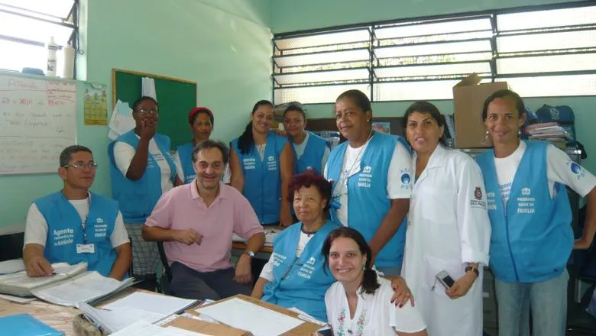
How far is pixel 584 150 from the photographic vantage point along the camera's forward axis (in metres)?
4.12

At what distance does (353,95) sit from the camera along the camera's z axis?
224 centimetres

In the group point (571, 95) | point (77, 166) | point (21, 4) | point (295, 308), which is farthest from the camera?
point (571, 95)

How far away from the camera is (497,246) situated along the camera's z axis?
6.84ft

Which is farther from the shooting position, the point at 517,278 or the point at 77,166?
the point at 77,166

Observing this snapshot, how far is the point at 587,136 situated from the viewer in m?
4.14

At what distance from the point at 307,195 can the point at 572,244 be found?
3.96ft

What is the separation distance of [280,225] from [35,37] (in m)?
2.21

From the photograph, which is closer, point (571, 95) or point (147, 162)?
point (147, 162)

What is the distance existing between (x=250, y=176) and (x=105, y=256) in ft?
4.24

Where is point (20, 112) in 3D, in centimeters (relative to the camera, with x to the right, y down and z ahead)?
(-175, -35, 292)

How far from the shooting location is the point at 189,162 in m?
3.61

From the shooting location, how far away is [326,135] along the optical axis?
4.93m

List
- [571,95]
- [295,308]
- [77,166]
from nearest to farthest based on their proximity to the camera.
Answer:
[295,308] < [77,166] < [571,95]

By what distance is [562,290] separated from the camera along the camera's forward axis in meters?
2.04

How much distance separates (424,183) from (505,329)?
30.2 inches

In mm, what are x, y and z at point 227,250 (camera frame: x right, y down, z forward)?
(-413, 480, 2705)

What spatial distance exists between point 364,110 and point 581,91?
118 inches

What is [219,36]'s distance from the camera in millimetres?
4707

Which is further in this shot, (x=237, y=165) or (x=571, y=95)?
(x=571, y=95)

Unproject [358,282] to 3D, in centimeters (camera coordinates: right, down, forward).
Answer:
(23, 44, 179)

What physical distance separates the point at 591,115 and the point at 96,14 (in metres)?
4.21

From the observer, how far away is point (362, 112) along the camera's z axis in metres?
2.26
